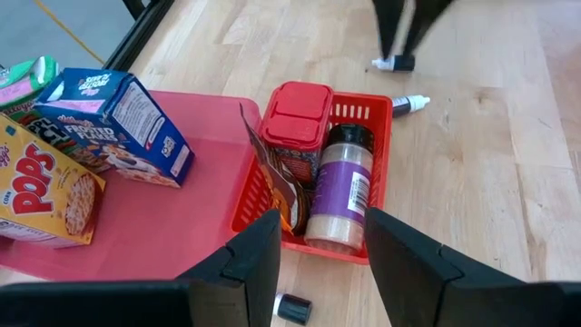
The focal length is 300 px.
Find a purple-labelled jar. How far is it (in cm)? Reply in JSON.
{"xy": [333, 234], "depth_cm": 22.2}
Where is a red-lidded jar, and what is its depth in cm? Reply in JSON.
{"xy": [293, 128], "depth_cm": 22.9}
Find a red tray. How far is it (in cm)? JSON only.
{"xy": [162, 223], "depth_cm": 29.7}
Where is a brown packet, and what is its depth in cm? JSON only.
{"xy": [291, 203], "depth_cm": 18.7}
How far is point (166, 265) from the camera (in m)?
0.276
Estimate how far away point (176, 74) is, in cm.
40.4
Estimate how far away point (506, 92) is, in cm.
32.2
